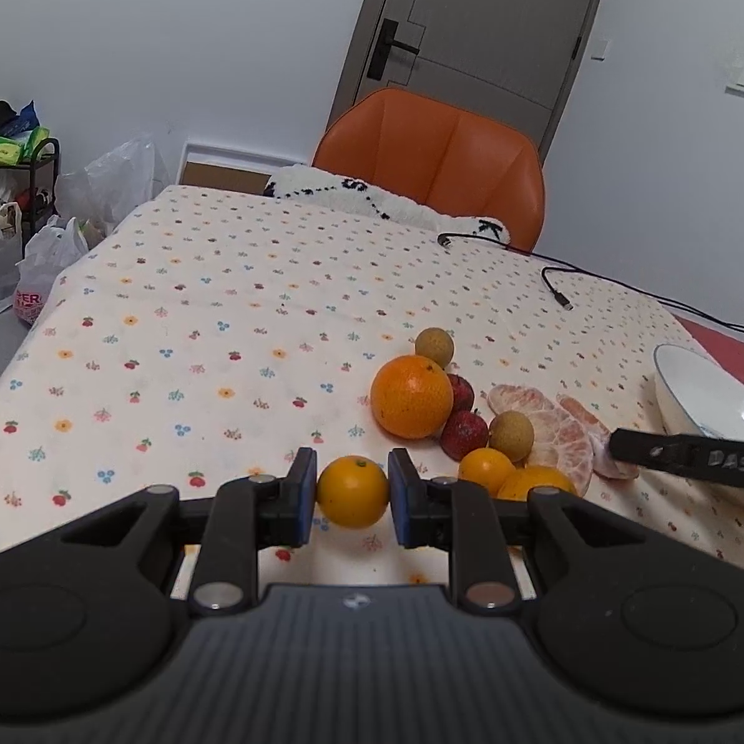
Question: is the white bowl at <701, 399> closer to the camera than the small orange at <409, 390> or farther? one word please
Answer: farther

Question: Is the small orange at <409, 390> narrow enough for a parallel gripper with a 3 cm stroke? Reply YES or NO.
Answer: NO

Question: I'm trying to figure out the layout here. Is the white bowl at <701, 399> on the left or the right of the small orange at <409, 390> in the photo?
Answer: right

